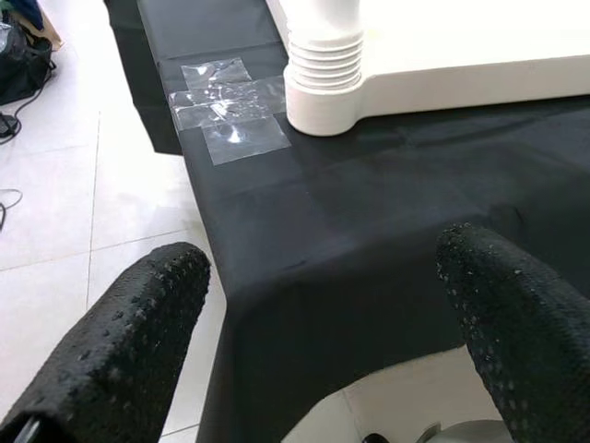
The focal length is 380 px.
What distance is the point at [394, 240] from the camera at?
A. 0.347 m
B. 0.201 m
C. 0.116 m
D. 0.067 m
B
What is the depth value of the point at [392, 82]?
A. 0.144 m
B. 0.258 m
B
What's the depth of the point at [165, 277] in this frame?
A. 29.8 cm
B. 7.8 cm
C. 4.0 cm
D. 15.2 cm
B
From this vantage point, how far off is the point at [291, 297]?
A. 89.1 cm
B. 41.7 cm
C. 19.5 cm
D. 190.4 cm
C
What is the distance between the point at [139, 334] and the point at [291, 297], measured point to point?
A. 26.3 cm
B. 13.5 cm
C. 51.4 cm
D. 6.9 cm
B
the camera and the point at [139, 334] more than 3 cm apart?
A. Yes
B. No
A
